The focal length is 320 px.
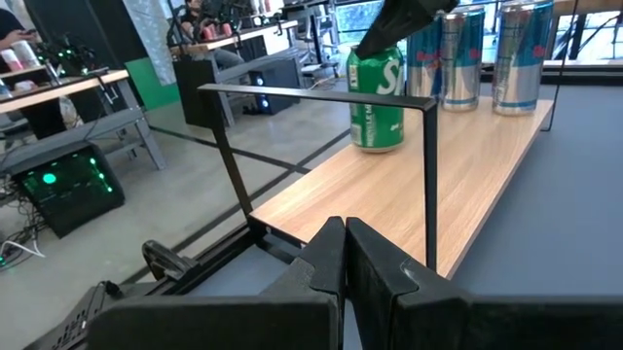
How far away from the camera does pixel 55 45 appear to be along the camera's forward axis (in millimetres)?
2329

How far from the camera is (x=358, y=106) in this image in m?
0.379

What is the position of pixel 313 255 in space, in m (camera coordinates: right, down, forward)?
(0.000, 0.019, 0.076)

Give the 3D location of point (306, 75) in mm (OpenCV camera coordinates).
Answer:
(-97, -1182, 3610)

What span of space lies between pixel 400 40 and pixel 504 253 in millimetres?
231

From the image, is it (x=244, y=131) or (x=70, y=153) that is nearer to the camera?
(x=70, y=153)

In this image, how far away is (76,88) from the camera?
205.4 cm

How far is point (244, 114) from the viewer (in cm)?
348.4

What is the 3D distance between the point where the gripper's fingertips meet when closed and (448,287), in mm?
51

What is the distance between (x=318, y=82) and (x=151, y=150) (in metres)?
1.844

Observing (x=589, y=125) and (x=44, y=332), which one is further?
(x=44, y=332)

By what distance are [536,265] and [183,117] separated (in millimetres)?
3863

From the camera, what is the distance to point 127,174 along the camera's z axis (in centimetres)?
271.1

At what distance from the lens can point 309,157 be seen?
228.2 cm

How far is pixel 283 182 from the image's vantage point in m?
2.059

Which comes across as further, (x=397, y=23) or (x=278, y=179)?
(x=278, y=179)

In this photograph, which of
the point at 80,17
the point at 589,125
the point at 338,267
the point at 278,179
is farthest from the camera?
the point at 80,17

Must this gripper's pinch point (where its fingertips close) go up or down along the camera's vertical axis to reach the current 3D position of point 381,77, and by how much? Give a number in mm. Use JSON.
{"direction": "up", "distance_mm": 129}

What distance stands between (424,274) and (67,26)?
4.299m

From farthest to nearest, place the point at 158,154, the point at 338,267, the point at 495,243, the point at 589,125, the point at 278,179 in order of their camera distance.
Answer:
the point at 158,154 → the point at 278,179 → the point at 589,125 → the point at 495,243 → the point at 338,267

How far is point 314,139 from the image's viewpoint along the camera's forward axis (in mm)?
2544

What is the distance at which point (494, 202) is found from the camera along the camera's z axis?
28.0cm

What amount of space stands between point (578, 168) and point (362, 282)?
409mm

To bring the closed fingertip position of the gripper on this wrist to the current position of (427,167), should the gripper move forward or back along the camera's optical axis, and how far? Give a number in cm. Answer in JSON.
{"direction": "forward", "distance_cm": 4.1}

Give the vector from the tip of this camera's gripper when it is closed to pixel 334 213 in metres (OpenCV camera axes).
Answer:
(0.009, 0.014, 0.190)

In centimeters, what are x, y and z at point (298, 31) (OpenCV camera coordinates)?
(-18.6, -168.1, 359.3)

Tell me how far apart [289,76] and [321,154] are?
1.366 m
